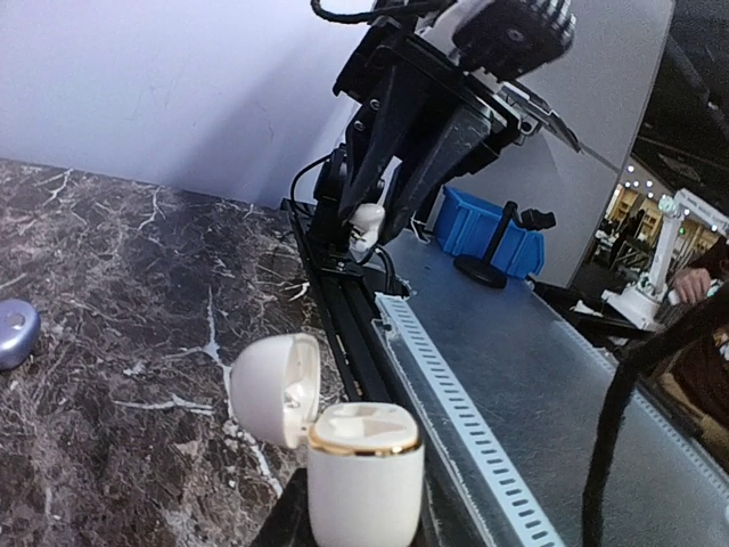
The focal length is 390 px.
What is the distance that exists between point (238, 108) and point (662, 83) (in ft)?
14.647

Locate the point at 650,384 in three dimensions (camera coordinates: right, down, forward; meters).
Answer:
(0.509, 0.188, 0.521)

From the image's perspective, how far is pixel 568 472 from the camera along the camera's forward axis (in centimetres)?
29.0

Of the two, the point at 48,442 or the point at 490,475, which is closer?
the point at 48,442

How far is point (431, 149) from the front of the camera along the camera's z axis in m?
0.174

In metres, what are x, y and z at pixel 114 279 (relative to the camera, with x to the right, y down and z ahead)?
(-0.236, 0.004, 0.333)

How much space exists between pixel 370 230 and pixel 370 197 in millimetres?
16

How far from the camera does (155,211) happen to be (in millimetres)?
507

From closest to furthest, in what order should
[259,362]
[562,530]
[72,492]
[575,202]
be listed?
[259,362]
[72,492]
[562,530]
[575,202]

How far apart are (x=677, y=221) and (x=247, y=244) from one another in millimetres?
921

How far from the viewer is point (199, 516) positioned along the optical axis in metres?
0.175

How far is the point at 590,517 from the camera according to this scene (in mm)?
243

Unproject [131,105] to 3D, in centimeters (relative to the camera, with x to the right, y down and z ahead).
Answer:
(-40.8, -30.9, 58.6)

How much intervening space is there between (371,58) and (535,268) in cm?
73.5

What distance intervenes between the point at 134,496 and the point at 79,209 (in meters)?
0.419

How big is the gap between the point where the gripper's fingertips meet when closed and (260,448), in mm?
168

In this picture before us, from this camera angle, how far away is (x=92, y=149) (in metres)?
0.599

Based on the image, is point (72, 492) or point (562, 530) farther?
point (562, 530)

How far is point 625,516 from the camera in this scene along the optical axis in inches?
9.76

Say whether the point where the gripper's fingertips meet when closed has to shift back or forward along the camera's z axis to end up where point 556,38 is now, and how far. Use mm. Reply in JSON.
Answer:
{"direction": "forward", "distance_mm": 19}

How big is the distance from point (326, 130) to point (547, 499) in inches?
26.66

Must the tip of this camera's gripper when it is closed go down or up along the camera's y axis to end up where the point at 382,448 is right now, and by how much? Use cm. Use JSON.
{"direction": "up", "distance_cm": 2.5}

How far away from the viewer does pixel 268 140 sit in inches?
27.15

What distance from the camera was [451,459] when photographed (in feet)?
0.904

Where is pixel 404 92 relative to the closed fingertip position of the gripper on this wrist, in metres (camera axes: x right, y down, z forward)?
(0.021, -0.140, 0.078)

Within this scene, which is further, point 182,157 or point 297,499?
point 182,157

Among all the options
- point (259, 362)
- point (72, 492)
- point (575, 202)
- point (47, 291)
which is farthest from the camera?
point (575, 202)
